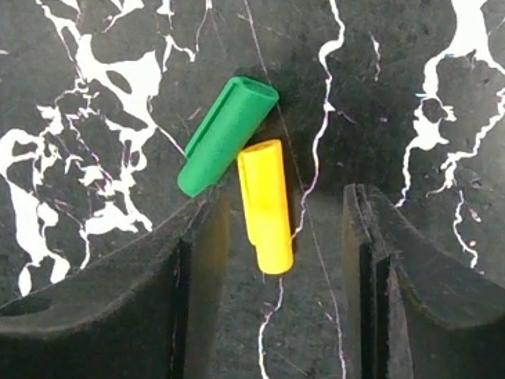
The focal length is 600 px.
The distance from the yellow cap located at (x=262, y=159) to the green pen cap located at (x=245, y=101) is 2 cm.
